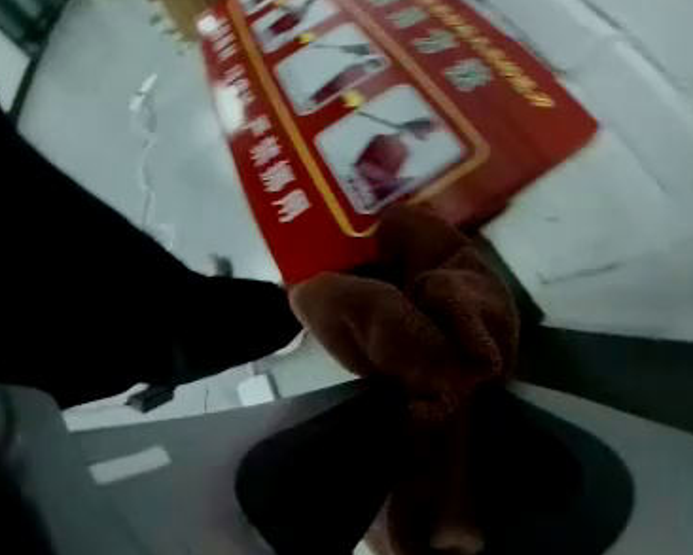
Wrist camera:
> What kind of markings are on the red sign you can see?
Yellow lines, pictures and Chinese characters
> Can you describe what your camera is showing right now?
A bunched brown cloth is at the dark gripper tips, in front of a red sign with pictures and Chinese writing, with pale surfaces behind and a dark shape on the left.
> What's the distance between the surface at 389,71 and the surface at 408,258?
Approx. 112 mm.
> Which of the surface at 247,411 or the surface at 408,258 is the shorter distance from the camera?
The surface at 247,411.
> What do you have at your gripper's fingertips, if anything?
A bunched brown cloth
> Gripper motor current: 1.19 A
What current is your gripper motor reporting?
1.19 A
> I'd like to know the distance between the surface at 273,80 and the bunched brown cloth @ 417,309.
Approx. 175 mm.
